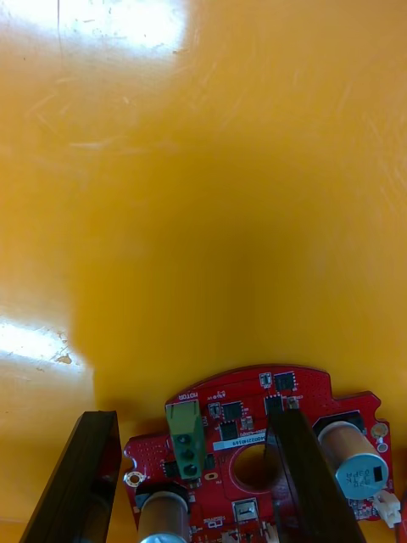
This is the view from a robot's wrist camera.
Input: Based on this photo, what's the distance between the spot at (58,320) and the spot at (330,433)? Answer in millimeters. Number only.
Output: 92
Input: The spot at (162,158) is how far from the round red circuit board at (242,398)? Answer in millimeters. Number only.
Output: 77
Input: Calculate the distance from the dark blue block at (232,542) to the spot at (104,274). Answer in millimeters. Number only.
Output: Not in frame
